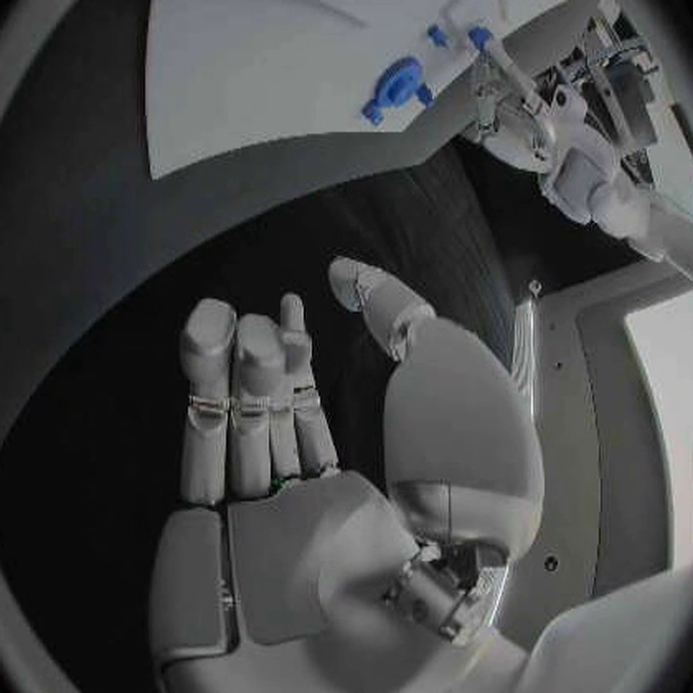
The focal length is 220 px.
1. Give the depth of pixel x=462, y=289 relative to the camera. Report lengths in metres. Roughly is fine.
1.50 metres
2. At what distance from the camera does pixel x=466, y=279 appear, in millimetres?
1558 millimetres
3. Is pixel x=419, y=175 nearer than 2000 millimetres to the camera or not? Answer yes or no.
yes
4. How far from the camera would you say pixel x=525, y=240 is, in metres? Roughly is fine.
2.07 metres
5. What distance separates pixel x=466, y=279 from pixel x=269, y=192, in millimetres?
1673 millimetres
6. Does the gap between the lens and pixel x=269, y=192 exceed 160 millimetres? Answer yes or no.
yes
